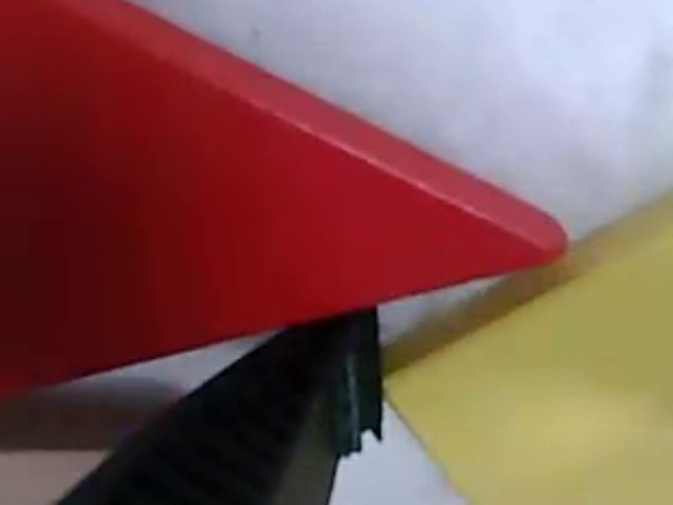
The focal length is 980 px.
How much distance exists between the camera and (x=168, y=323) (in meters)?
0.116

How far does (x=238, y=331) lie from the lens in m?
0.116

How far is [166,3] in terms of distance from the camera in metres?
0.109

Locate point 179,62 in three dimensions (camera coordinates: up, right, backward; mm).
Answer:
(20, -16, -101)

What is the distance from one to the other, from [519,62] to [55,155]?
2.01 inches

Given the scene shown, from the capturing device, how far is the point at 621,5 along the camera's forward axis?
0.102 meters

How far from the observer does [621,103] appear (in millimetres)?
107

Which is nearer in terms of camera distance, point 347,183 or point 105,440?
point 347,183

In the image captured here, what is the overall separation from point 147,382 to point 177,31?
0.050m

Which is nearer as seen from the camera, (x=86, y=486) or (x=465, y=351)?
(x=86, y=486)

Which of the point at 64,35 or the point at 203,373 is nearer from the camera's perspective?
the point at 64,35

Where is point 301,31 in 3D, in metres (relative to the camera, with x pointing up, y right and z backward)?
(0.024, -0.004, -0.108)

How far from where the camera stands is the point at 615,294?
11.1cm

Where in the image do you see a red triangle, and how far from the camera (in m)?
(88, 210), 0.110 m

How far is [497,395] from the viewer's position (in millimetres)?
119

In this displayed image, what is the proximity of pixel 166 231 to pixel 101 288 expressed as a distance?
0.036ft

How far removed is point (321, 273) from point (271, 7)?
0.098 feet

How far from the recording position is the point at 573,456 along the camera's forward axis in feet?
0.405

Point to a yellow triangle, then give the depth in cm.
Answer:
(652,384), 11.6 cm
